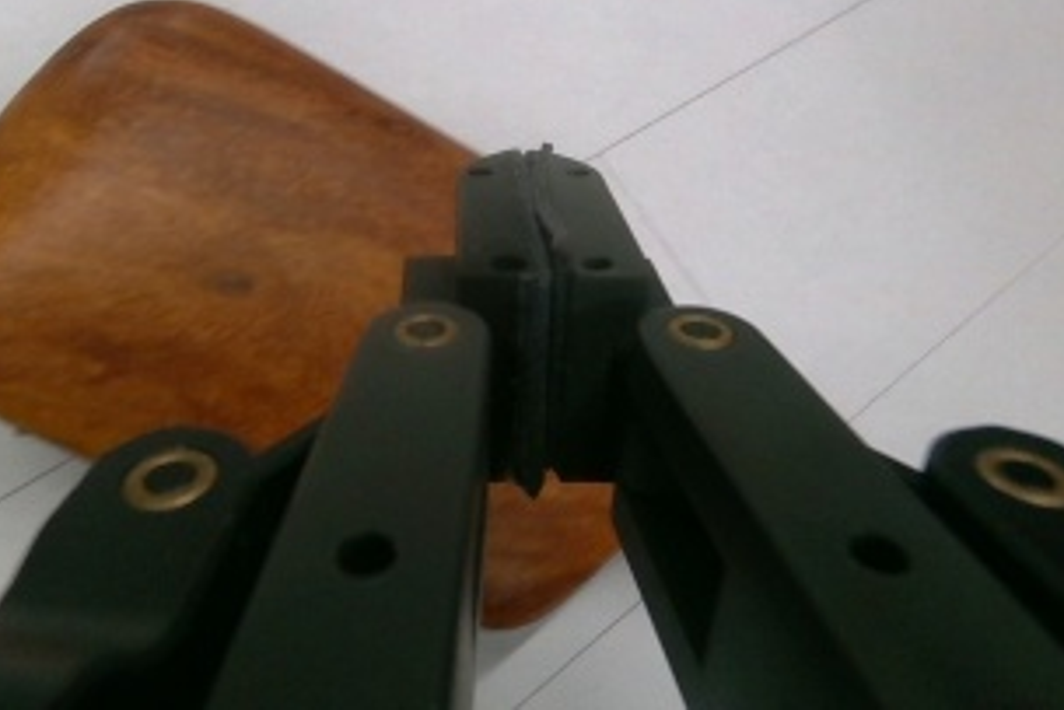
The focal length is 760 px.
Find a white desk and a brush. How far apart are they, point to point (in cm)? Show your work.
White desk: pixel (957, 134), depth ≈ 22.5 cm
Brush: pixel (201, 264), depth ≈ 12.2 cm
Gap in the image plane ≈ 19.3 cm
Depth gap = 22.5 - 12.2 = 10.3 cm
Distance = √(gap in the image plane² + depth gap²) = √(19.3² + 10.3²) = 21.9 cm
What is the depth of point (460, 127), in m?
0.20
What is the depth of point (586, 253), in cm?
9.0
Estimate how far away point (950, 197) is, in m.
0.22
